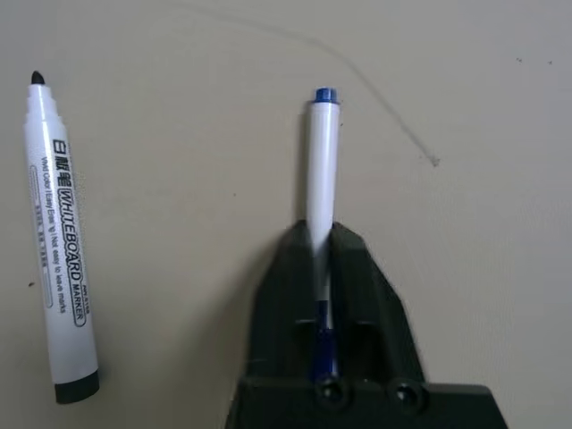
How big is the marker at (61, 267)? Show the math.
Real span ≈ 12.6 cm
Endpoints: (37, 71), (78, 400)
Span in pixels = sqrt((78 - 37)^2 + (400 - 71)^2) = 332 px
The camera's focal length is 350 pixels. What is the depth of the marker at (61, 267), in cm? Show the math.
Distance = focal length * real span / span in pixels = 350 * 12.6 / 332 = 13.3 cm
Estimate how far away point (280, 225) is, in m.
0.130
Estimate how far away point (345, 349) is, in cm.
8.5
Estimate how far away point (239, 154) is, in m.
0.131
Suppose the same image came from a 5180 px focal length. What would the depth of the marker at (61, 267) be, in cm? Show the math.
Distance = focal length * real span / span in pixels = 5180 * 12.6 / 332 = 196.6 cm
